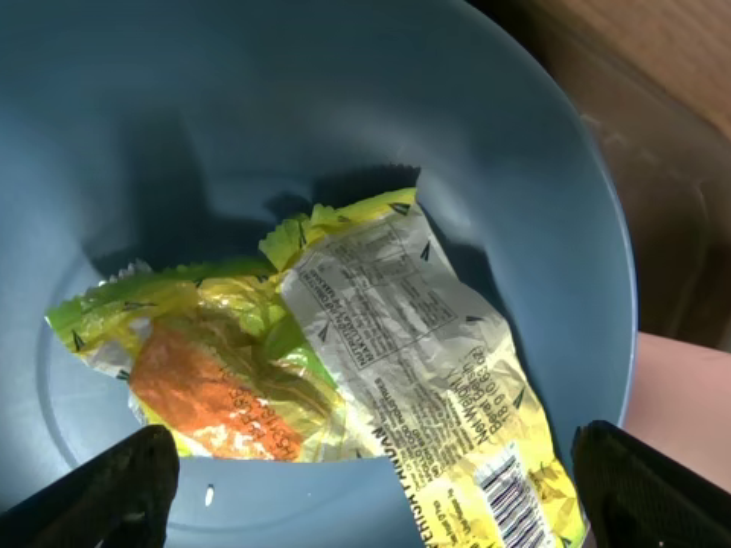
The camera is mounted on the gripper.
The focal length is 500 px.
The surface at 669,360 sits 16.3 cm from the camera.
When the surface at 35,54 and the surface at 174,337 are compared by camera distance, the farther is the surface at 174,337.
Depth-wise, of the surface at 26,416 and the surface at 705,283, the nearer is the surface at 26,416.
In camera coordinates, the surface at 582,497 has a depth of 9.3 cm.
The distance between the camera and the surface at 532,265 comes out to 14.3 cm.
